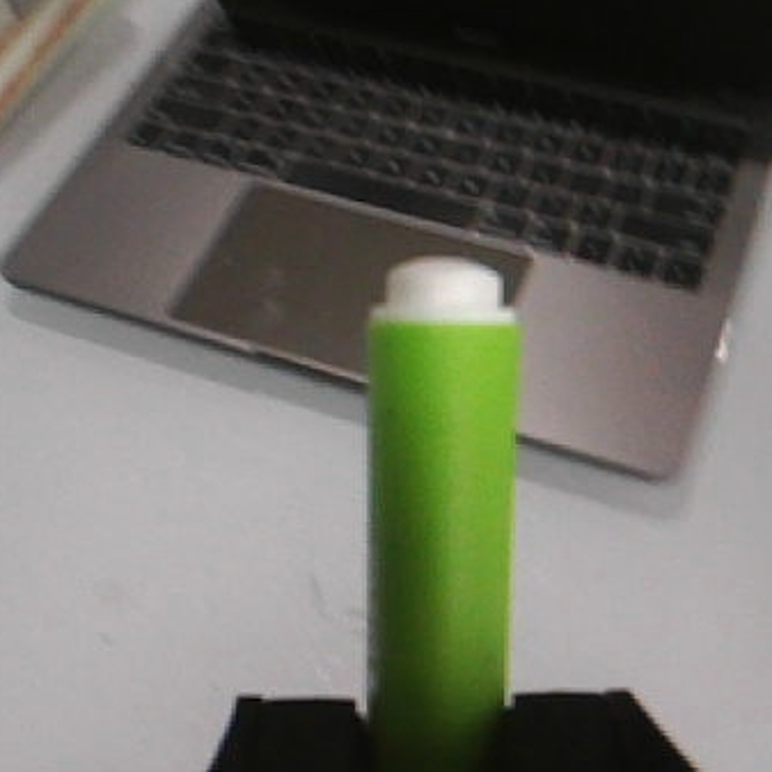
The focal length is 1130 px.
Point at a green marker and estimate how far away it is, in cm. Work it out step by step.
Pixel: (440, 337)
Edge pixels: (372, 656), (507, 656)
Size in the image = 507 − 372 = 135 px
Actual size ≈ 1.3 cm
Distance from the camera = focal length × actual size / size in the image = 1130 × 1.3 / 135 = 10.9 cm
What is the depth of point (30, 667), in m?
0.401
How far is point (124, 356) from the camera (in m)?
0.480
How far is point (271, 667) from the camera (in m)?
0.398
